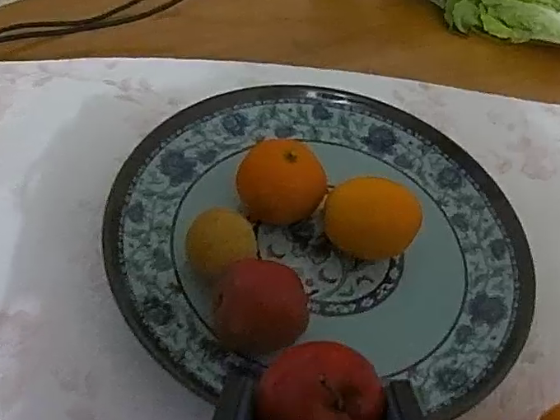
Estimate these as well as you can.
From the camera's viewpoint, the closer of the wrinkled red apple seen at (263,311) and the blue-patterned plate is the wrinkled red apple.
The yellow fruit seen at (373,215) has a width of 4 cm.
The width across the wrinkled red apple seen at (263,311) works out to 3 cm.
